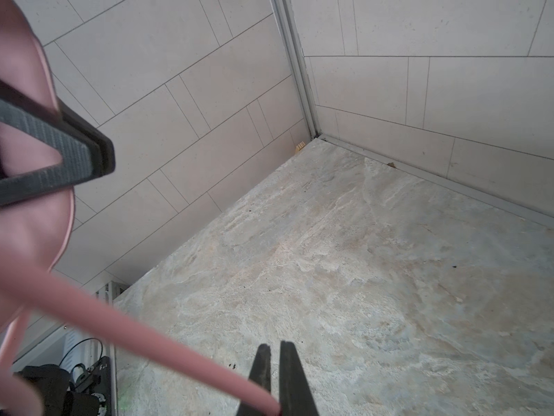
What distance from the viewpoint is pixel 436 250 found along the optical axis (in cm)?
37.8

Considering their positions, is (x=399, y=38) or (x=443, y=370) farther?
(x=399, y=38)

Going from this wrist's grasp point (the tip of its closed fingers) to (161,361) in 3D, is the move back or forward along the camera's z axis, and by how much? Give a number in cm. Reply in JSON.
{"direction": "back", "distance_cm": 3.9}

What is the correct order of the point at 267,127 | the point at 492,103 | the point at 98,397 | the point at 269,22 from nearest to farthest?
1. the point at 492,103
2. the point at 98,397
3. the point at 269,22
4. the point at 267,127

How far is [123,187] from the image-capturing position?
1.854 feet

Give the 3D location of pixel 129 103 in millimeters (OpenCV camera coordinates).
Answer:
(-315, -207, 514)

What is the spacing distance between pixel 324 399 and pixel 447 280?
0.239m

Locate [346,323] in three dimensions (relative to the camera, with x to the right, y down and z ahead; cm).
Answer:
(10.7, 16.9, 35.3)

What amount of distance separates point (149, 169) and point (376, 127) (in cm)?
55.8

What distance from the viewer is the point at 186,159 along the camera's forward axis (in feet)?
2.027

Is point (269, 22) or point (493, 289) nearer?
point (493, 289)

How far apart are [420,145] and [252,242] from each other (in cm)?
40.9

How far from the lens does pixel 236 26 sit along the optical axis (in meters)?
0.563

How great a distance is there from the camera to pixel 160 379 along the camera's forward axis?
402 mm

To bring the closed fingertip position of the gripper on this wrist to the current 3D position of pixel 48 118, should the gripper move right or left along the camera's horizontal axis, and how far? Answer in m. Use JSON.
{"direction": "left", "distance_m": 0.097}

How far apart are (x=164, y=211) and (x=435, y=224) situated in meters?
0.627

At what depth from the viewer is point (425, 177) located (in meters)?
0.490

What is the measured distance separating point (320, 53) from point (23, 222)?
63.0 cm

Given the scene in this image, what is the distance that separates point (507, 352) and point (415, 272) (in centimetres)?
12.9

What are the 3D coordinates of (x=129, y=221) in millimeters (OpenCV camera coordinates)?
(-381, 34, 601)

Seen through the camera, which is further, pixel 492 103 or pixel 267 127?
pixel 267 127

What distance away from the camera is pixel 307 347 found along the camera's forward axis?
35.0 centimetres

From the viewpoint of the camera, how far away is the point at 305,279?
0.426 meters

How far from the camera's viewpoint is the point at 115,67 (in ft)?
1.583

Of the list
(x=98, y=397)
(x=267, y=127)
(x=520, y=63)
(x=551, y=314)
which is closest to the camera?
(x=551, y=314)

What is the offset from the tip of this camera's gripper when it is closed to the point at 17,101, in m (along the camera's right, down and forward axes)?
(-0.106, -0.098, 0.009)

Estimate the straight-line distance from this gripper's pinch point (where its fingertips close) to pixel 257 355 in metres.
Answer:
0.013
